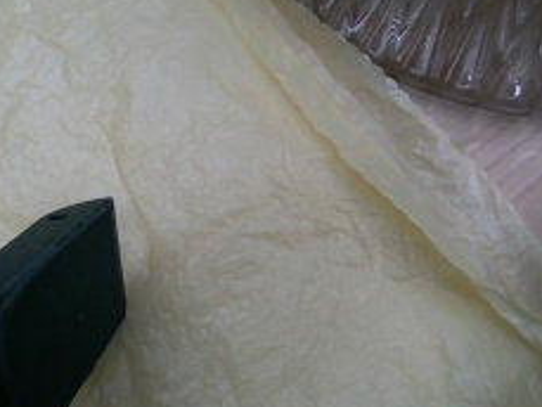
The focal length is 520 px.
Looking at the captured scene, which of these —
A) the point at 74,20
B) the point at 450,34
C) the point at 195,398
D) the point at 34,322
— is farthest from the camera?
the point at 74,20

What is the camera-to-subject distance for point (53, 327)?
0.07 meters

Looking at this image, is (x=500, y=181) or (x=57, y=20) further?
(x=57, y=20)

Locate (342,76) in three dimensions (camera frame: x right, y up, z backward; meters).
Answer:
(0.018, 0.031, -0.127)

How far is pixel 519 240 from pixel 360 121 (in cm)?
4.4

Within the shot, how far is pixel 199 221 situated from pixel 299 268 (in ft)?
0.08

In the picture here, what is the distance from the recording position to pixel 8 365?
6.2 centimetres

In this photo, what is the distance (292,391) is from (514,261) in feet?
0.17

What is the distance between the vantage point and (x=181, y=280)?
0.343ft

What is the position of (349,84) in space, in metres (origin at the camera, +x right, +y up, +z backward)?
(0.019, 0.029, -0.125)

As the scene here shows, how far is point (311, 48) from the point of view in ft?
0.43

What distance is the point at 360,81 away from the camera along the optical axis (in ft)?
0.41

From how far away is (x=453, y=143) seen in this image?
0.12 meters

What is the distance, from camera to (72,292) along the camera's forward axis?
7.6cm

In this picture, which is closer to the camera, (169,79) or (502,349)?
(502,349)

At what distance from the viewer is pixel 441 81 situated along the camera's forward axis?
0.12 metres

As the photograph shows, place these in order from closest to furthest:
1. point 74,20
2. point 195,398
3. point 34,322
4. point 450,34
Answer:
1. point 34,322
2. point 195,398
3. point 450,34
4. point 74,20

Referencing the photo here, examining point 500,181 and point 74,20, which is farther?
point 74,20

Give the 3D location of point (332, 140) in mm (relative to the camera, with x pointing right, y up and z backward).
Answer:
(14, 15, -118)

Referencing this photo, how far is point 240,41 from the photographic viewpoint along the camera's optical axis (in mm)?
133

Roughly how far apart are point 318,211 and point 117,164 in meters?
0.05

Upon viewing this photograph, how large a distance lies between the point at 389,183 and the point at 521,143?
0.112 feet

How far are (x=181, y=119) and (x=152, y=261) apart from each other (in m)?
0.04
